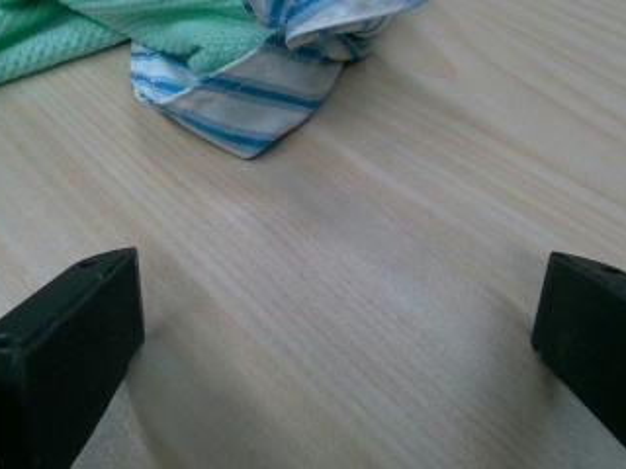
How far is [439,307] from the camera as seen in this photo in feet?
0.341

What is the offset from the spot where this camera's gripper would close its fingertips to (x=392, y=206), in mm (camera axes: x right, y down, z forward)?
(17, -14, 4)

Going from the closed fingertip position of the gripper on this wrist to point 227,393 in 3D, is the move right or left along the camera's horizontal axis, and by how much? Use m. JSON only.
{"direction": "left", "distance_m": 0.023}

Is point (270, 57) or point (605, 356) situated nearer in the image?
point (605, 356)

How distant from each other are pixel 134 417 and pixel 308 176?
73 mm

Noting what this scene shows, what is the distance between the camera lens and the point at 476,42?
0.148 m

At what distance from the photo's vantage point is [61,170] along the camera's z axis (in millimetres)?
117

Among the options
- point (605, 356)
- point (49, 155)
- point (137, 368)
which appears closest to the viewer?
point (605, 356)

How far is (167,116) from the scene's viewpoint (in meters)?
0.128

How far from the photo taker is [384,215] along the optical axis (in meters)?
0.115

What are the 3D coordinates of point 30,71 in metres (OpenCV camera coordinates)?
(-0.092, -0.053, 0.133)

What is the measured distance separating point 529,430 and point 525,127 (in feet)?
0.281

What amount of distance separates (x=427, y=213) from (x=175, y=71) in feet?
0.266

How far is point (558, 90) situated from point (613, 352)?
10.0 cm

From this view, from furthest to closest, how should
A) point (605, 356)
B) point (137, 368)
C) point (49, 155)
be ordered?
1. point (49, 155)
2. point (137, 368)
3. point (605, 356)

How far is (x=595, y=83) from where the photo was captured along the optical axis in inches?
5.55

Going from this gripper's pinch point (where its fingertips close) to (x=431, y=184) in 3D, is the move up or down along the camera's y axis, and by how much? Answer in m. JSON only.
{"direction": "up", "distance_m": 0.020}

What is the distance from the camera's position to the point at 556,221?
0.381ft

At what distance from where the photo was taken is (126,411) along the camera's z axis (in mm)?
90

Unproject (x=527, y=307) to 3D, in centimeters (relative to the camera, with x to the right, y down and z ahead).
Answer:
(5.2, 1.8, 10.5)

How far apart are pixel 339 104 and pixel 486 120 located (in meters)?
0.045

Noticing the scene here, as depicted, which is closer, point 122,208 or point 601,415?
point 601,415

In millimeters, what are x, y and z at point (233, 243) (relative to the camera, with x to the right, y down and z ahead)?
(-21, 2, 109)

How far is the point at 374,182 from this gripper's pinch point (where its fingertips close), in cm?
2.6

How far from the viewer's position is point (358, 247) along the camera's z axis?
110 mm

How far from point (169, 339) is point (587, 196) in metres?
0.117
